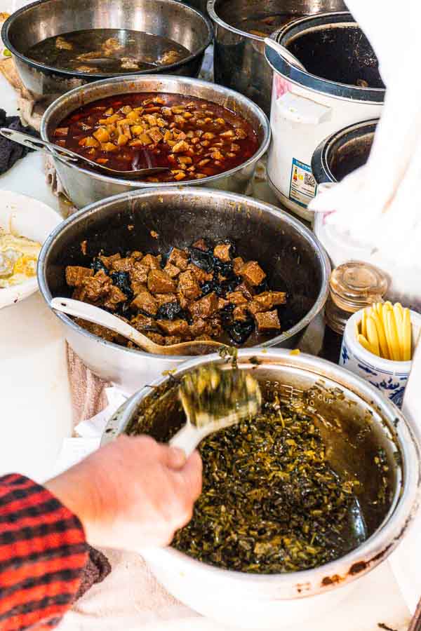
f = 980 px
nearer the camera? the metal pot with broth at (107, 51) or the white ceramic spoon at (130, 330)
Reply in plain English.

Of the metal pot with broth at (107, 51) and the white ceramic spoon at (130, 330), the shallower in depth is the white ceramic spoon.

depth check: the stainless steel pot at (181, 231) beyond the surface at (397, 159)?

yes

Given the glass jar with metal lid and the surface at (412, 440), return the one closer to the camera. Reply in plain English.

Comparing how far the glass jar with metal lid and the surface at (412, 440) are from the camera, the nearer is the surface at (412, 440).

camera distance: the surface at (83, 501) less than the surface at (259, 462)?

yes

